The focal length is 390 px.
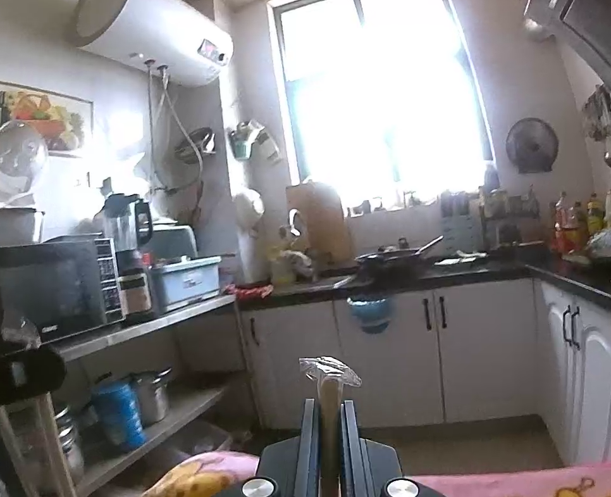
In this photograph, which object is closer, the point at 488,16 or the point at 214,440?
the point at 214,440

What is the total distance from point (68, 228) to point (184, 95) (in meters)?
1.106

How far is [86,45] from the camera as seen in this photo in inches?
51.10

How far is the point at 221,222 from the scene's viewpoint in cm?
203.5

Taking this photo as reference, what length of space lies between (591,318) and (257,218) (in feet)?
5.585

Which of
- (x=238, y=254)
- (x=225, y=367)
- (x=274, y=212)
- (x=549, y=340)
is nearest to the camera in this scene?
(x=549, y=340)

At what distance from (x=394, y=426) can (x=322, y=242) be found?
3.421ft

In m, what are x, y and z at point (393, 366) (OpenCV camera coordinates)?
(0.364, 0.481, 1.516)

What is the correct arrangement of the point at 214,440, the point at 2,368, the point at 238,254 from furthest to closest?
the point at 238,254 > the point at 214,440 > the point at 2,368

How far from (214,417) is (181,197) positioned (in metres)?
1.140

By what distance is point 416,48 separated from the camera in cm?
209.3

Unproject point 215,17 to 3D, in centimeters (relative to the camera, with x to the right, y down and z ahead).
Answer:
(-56.5, -145.8, 206.5)

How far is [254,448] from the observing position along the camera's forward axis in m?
1.345

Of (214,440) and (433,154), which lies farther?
(433,154)

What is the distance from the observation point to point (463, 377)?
1426 millimetres

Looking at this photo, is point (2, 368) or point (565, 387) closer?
point (2, 368)

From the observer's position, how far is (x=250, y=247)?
2.128 m

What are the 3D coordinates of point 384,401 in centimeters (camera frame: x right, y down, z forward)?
(33.5, 64.3, 153.9)

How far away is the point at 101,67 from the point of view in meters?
1.545

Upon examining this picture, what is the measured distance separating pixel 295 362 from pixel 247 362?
219 mm

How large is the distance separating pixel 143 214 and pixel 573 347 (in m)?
1.471

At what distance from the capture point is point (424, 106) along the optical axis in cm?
208.2

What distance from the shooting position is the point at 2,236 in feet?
2.471
